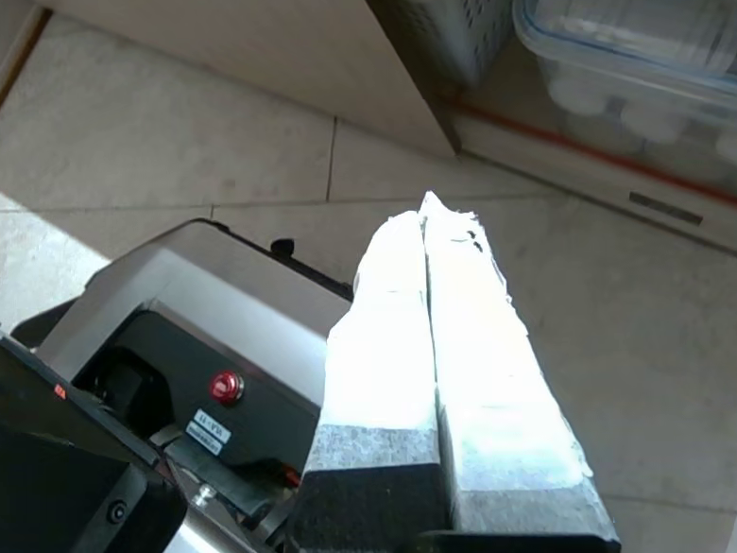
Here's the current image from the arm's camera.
For this image, determine the depth of the white basket @ (461, 2). [centimeters] No need to be exact. Tell me briefly.
Answer:
The white basket @ (461, 2) has a depth from the camera of 56 centimetres.
camera to the bin @ (720, 60) distance pls
[centimeters] No need to be exact. Tell me briefly.
Answer:
Seen from the camera, the bin @ (720, 60) lies at a depth of 42 centimetres.
Could you work out the distance between the white basket @ (461, 2) and the bin @ (720, 60) in centimeters? No need to be exact. Tell me briefly.
Answer:
The estimated distance from the bin @ (720, 60) to the white basket @ (461, 2) is 24 centimetres.
